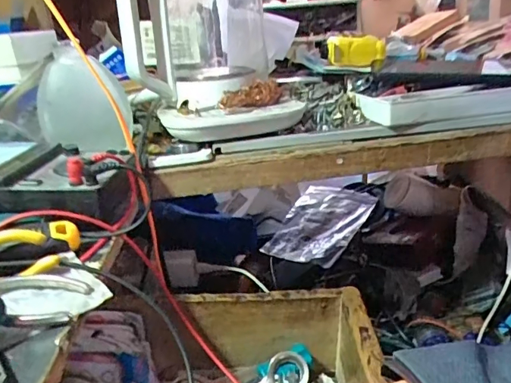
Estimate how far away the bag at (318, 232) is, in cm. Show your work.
Edges: (260, 251), (377, 198)
Physical size ≈ 24.1 cm
Size in the image = sqrt((377 - 260)^2 + (251 - 198)^2) = 128 px
Focal length ≈ 480 px
Depth = focal length * physical size / size in the image = 480 * 24.1 / 128 = 90.4 cm
